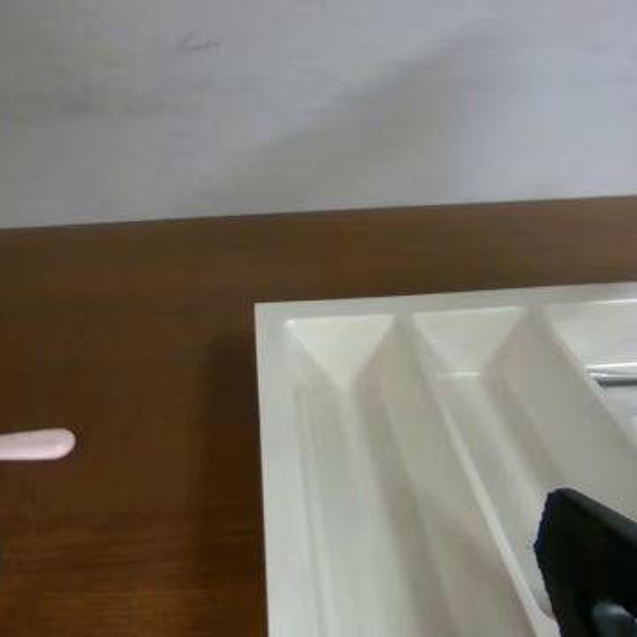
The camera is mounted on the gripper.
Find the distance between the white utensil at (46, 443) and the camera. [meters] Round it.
0.34m
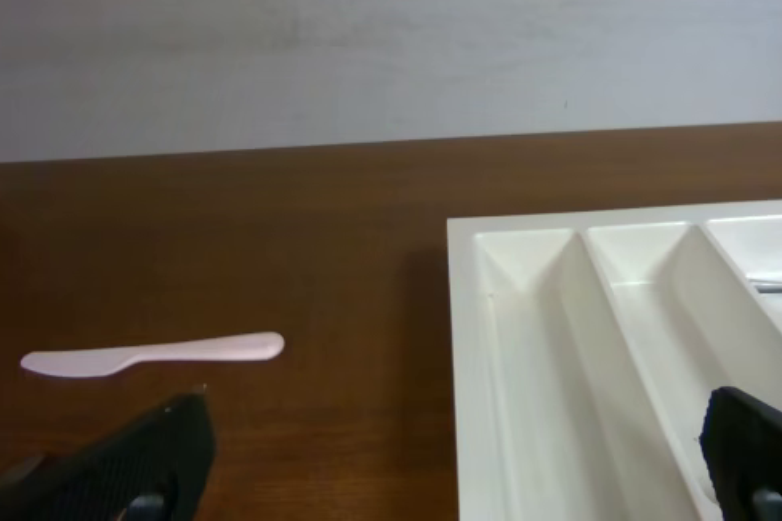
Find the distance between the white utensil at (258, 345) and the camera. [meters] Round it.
0.34m
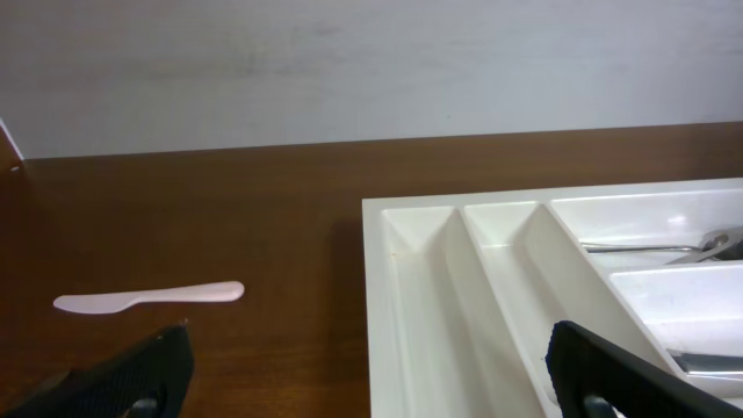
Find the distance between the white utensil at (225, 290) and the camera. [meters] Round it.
0.34m
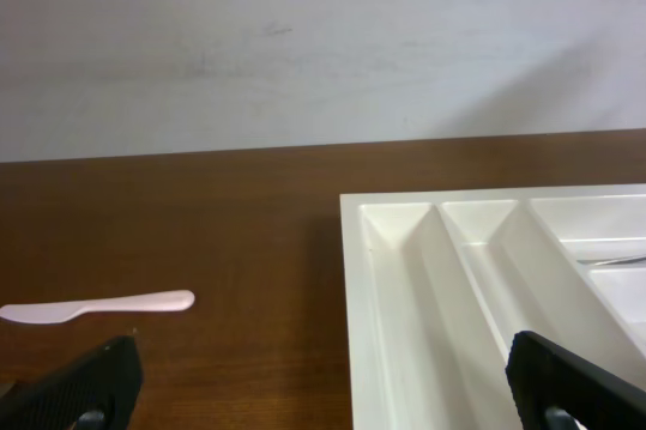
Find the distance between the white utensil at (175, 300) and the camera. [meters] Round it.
0.34m
